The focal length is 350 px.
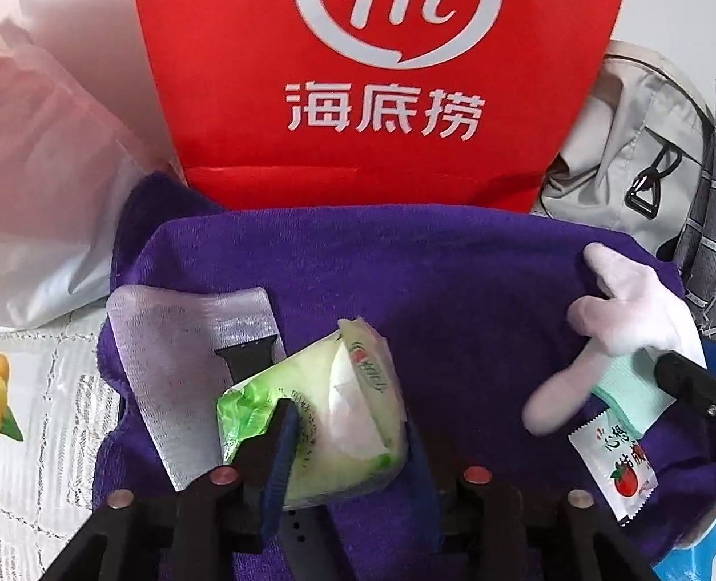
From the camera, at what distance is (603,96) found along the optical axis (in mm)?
173

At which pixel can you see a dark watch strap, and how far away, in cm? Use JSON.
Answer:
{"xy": [316, 556], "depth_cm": 11.7}

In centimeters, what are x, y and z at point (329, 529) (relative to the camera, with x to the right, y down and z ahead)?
(-1.2, 10.2, 12.5)

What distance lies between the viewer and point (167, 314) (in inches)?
5.60

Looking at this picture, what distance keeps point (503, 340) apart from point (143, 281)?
0.197m

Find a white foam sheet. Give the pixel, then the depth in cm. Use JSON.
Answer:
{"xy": [173, 357], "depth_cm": 13.3}

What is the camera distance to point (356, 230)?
0.189m

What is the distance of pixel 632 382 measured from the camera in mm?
153

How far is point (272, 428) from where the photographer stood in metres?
0.095

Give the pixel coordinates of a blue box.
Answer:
(709, 569)

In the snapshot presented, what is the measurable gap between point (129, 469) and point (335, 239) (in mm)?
150

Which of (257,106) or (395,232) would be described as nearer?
(257,106)

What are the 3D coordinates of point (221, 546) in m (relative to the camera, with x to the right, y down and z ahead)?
(-0.026, 0.049, 0.051)

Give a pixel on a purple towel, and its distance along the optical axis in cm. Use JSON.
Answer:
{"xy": [446, 288], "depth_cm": 20.2}

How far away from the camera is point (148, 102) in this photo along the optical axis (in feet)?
0.513

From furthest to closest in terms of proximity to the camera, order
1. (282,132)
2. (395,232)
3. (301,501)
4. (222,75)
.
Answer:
1. (395,232)
2. (282,132)
3. (222,75)
4. (301,501)

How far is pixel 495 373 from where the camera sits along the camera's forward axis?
0.177 metres

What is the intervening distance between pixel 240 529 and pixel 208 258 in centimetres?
14.5

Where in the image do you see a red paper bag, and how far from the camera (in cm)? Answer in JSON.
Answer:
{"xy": [378, 55], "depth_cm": 13.0}

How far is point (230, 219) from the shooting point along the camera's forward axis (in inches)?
6.92

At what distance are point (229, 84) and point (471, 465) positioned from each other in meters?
0.176

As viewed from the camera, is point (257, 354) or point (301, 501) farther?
point (257, 354)
